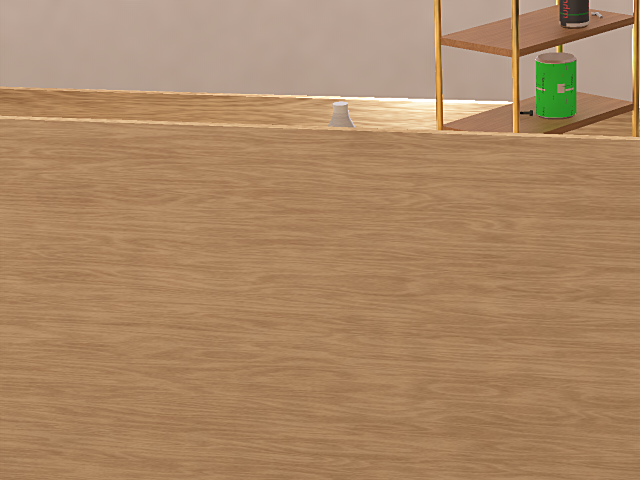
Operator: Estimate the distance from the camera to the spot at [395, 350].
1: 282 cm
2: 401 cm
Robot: 2
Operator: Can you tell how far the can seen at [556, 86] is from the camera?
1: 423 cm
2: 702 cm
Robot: 1
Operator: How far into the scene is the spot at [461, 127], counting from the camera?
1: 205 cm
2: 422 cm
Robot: 2
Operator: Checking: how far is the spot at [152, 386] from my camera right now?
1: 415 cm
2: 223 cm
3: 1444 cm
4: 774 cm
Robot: 1
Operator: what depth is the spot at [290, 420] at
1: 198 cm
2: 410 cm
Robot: 2
